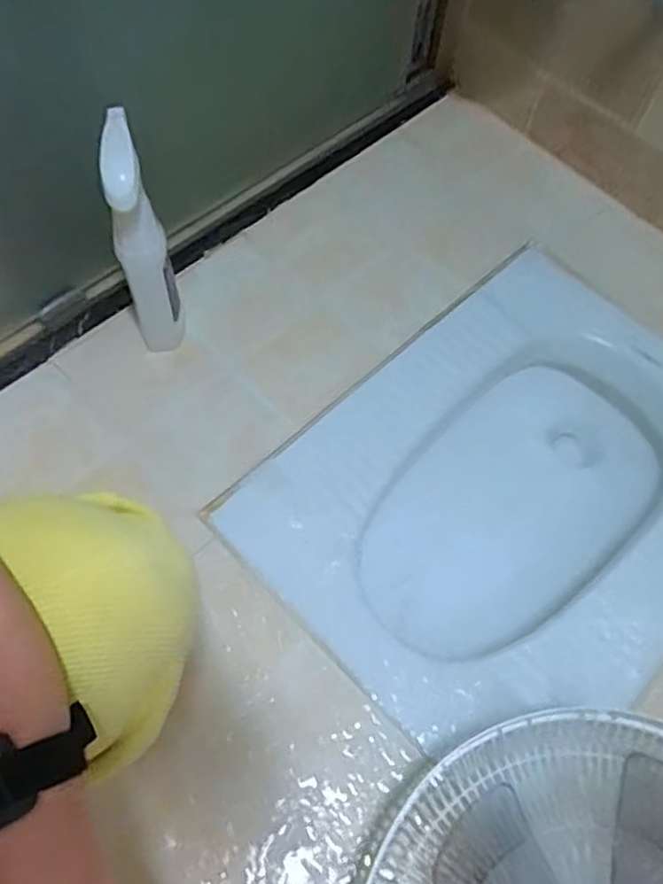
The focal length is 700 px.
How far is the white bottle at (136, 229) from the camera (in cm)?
73.0
